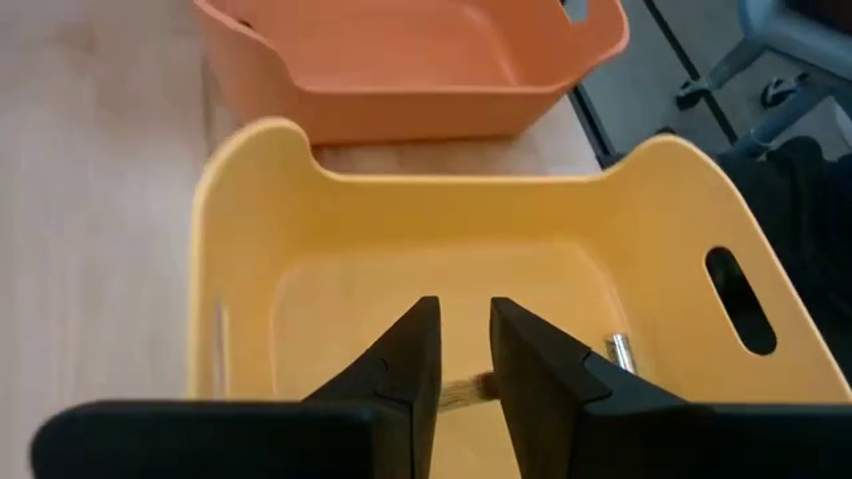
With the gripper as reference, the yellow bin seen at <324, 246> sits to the left.
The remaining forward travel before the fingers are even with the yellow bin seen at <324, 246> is 8.4 cm.
